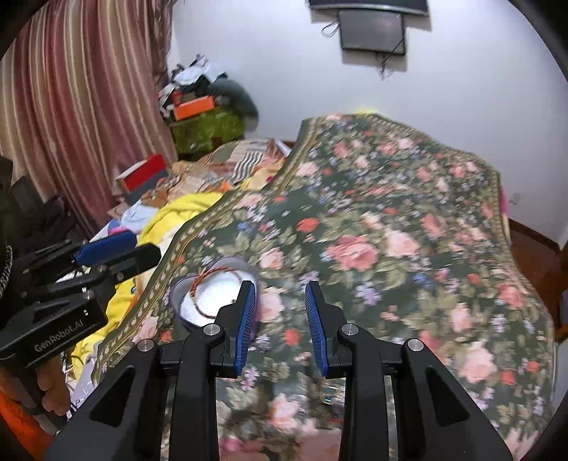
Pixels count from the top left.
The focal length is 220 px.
1. Depth check: which is nearer the camera, point 283,344 or point 290,278?
point 283,344
2. Depth check: which is nearer the camera, point 310,183 or point 329,80?
point 310,183
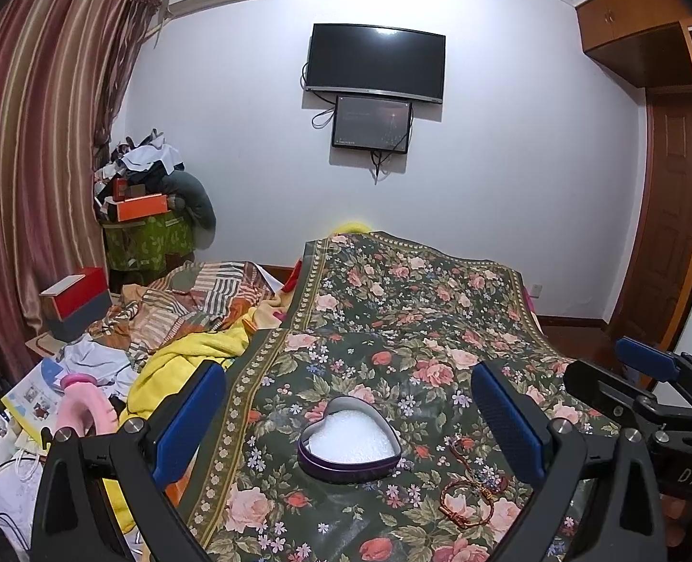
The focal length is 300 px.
3. Depth check: which is nearer the camera, point 172,327 or point 254,366?
point 254,366
4. Depth check: which is nearer the camera, point 282,236 or point 392,248?
point 392,248
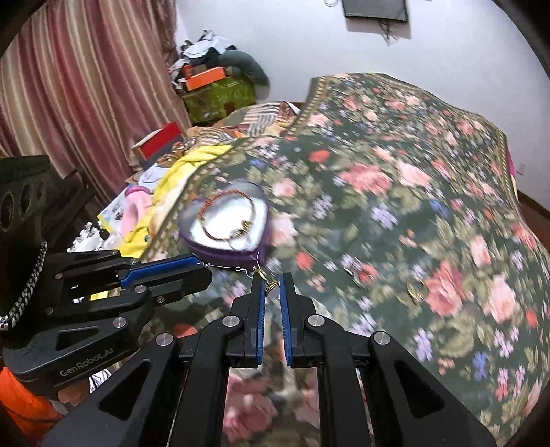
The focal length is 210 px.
5. Depth check: which is nearer the camera, point 270,397 or point 355,323?
point 270,397
6. Depth check: which is nearer the camera, point 336,235 or point 222,63?
point 336,235
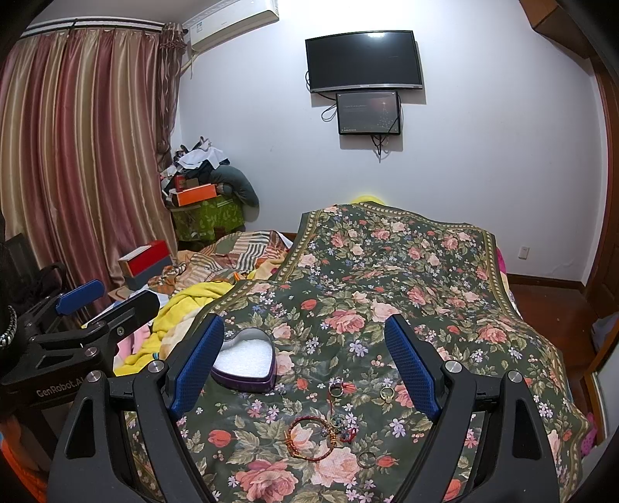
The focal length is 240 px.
7. Depth check: which is nearer the camera, point 347,365 or point 355,100?
point 347,365
8. Depth check: which is nearer the camera, point 463,139 or point 173,291?
point 173,291
